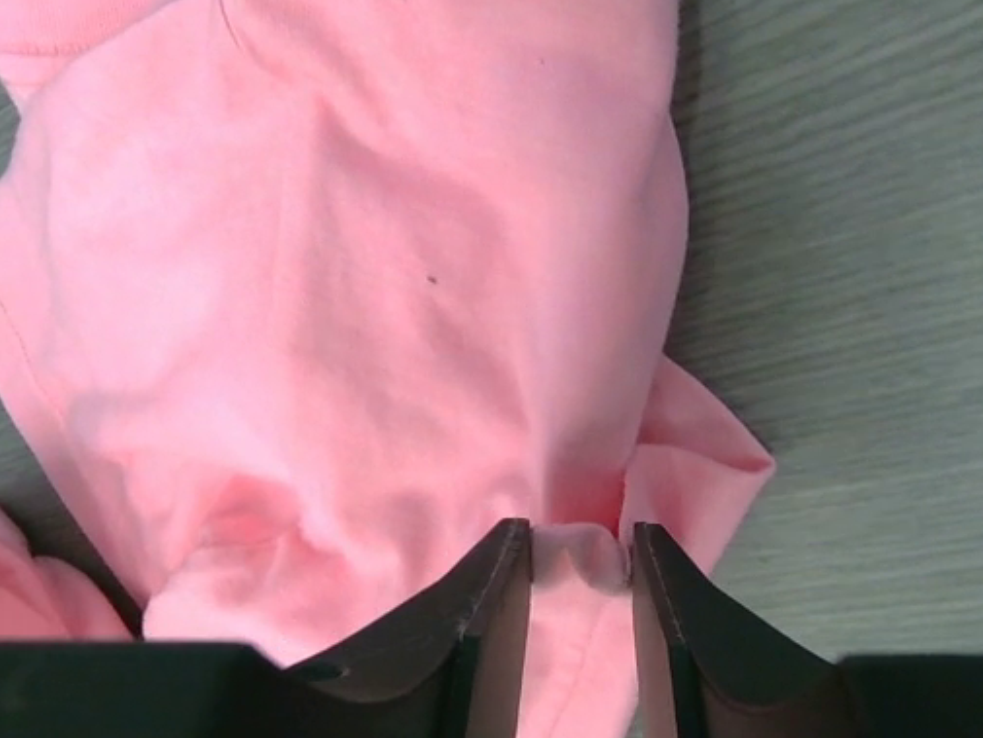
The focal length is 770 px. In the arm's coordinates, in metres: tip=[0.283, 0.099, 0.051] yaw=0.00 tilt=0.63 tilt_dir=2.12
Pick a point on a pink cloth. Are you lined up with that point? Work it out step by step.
Pink cloth: at (355, 275)
Where the gripper would land if it went straight down: (578, 536)
Error right in the image ≈ -0.058 m
Error up in the image ≈ 0.046 m
Image right, in the arm's axes = (cos(yaw), sin(yaw)) = (cos(0.00), sin(0.00)) = (1.000, 0.000)
Image up, in the arm's axes = (-sin(yaw), cos(yaw)) = (0.000, 1.000)
Move = error right · image right + error up · image up = -0.058 · (1.000, 0.000) + 0.046 · (0.000, 1.000) = (-0.058, 0.046) m
Target = tip + move = (0.283, 0.099) + (-0.058, 0.046) = (0.225, 0.145) m
Distance to move = √((-0.058)² + 0.046²) = 0.074 m
Lined up (within 0.02 m)? 0.074 ≥ 0.02, so no
